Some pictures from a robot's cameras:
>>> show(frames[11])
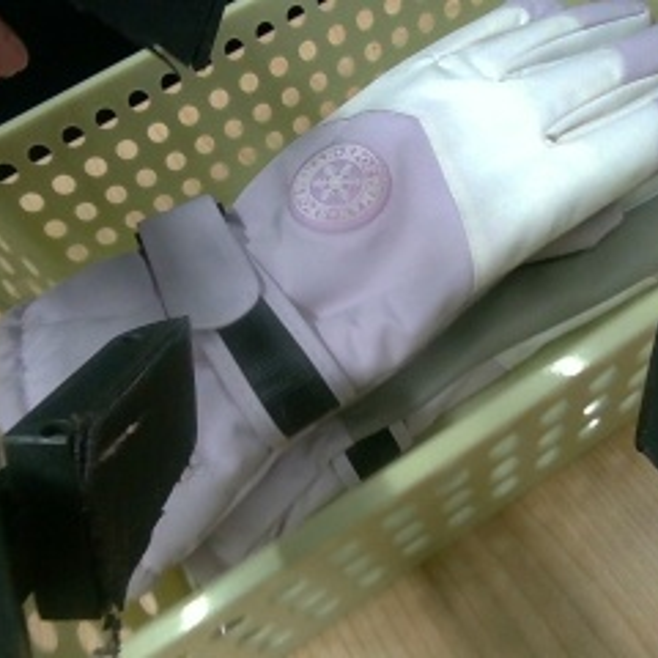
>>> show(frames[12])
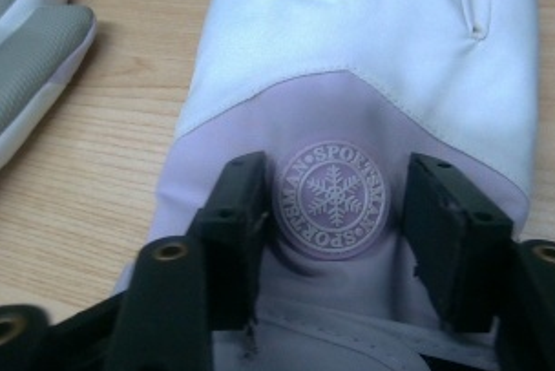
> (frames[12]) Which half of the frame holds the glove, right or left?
left
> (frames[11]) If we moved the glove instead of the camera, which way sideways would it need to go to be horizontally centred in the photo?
left
